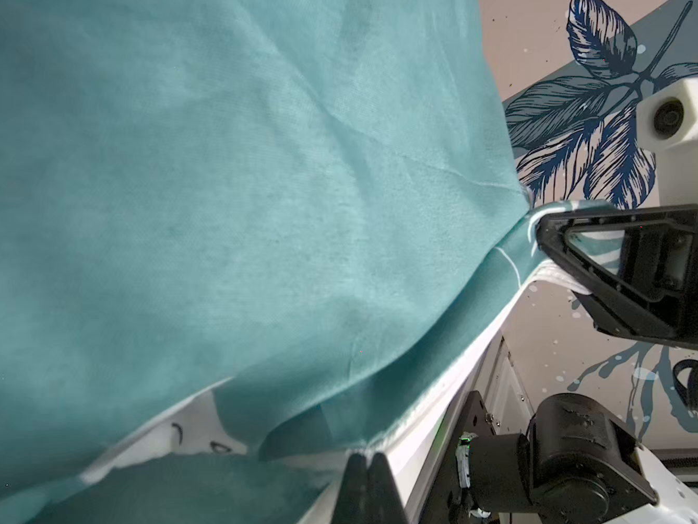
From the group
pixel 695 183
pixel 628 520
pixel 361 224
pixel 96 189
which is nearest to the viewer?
pixel 96 189

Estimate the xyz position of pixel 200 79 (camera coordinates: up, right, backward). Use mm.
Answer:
(30, -26, -64)

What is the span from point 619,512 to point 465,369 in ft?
0.777

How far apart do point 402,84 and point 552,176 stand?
50.6cm

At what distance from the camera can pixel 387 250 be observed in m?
0.105

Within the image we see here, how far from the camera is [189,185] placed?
63mm

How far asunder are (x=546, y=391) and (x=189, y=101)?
71.0cm

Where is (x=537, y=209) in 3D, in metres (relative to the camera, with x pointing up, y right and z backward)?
(0.027, 0.104, -0.188)

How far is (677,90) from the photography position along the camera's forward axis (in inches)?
7.27

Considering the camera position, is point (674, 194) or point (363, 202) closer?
point (363, 202)

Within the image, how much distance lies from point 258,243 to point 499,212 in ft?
0.433

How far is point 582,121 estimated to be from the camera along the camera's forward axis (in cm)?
49.0

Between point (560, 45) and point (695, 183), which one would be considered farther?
point (560, 45)

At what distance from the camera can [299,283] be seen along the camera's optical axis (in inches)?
3.18

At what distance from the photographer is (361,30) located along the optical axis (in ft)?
0.327

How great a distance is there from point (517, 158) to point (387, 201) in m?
0.527

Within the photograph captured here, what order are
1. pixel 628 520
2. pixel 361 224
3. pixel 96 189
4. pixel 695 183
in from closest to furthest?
pixel 96 189
pixel 361 224
pixel 695 183
pixel 628 520

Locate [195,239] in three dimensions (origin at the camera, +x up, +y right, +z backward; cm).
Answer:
(0.4, -2.7, -6.4)

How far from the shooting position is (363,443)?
0.319ft

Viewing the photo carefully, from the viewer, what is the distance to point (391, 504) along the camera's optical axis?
72 millimetres

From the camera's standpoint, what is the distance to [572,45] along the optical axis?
47.8 cm

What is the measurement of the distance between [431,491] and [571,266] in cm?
22.4

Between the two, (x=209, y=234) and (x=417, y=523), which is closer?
(x=209, y=234)
